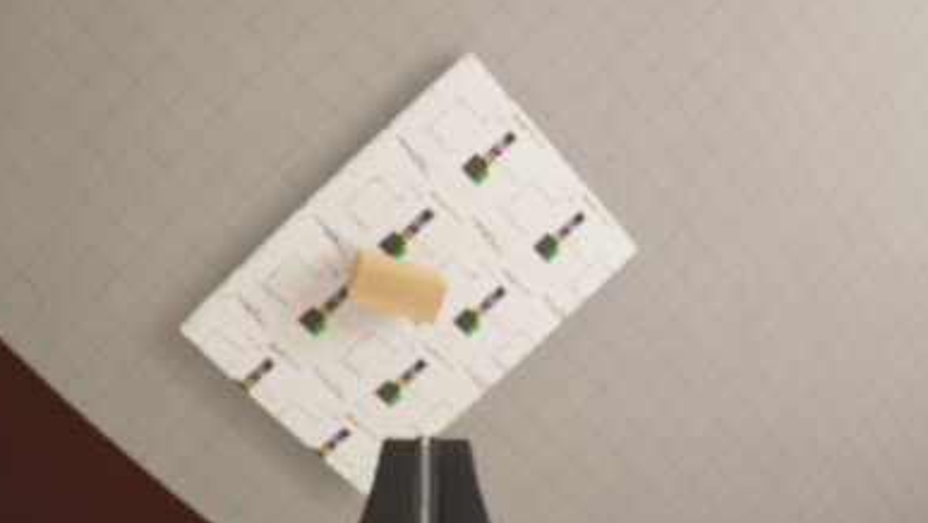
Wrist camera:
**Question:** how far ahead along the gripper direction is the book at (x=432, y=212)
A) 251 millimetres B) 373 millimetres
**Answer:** A

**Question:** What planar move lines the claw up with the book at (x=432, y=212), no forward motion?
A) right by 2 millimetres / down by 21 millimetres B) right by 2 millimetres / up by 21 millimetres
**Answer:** B

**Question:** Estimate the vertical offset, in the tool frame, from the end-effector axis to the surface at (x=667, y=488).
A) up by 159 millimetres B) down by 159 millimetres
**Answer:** B

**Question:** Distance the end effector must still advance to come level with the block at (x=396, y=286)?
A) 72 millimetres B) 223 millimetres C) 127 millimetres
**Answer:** B

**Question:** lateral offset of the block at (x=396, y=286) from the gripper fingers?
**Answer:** Left by 15 millimetres.

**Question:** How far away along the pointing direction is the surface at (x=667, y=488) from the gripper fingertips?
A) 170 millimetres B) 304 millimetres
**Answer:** B

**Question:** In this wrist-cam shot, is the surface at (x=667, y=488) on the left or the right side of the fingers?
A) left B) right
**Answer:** B

